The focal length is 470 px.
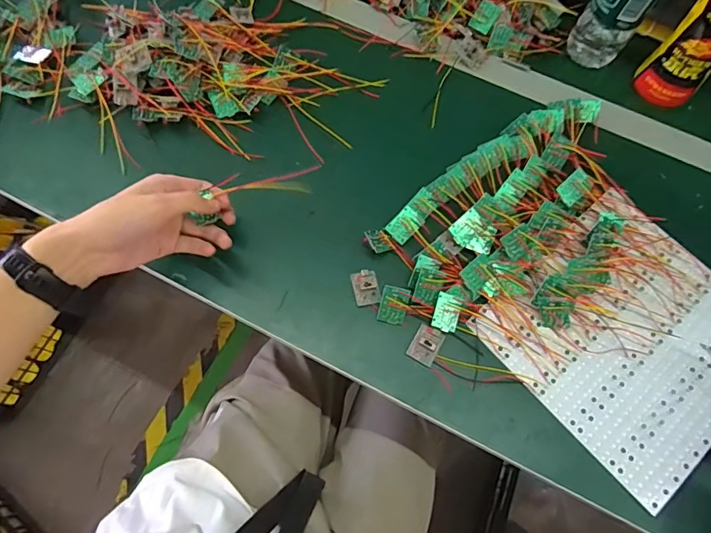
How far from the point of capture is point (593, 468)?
43.3 centimetres

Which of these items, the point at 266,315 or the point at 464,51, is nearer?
the point at 266,315

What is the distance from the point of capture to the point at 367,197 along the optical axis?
52.1 cm

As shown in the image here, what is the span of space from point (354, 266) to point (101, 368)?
93.9 cm

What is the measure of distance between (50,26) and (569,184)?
0.63 meters

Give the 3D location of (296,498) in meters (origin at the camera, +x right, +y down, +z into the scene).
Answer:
(-0.062, 0.246, 0.492)

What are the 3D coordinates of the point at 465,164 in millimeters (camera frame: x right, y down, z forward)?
(121, -111, 514)

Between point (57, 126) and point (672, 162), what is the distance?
27.41 inches

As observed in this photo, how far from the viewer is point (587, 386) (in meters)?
0.46

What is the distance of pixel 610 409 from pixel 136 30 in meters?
0.64

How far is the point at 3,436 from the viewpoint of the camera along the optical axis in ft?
3.49

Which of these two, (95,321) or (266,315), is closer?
(266,315)

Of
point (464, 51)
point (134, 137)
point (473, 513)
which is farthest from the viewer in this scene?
point (473, 513)

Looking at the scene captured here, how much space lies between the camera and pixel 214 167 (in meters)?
0.51

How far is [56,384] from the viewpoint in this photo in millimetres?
1121

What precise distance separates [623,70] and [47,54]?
2.332 ft

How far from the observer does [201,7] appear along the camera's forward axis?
575 millimetres

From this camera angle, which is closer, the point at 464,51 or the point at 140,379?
the point at 464,51

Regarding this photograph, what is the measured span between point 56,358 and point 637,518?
48.18 inches

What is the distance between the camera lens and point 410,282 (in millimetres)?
470

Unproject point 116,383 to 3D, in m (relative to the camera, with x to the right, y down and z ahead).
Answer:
(-0.591, 0.289, 1.133)

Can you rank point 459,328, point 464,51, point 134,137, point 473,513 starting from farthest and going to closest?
point 473,513 > point 464,51 > point 134,137 > point 459,328

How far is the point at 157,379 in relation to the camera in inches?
45.13
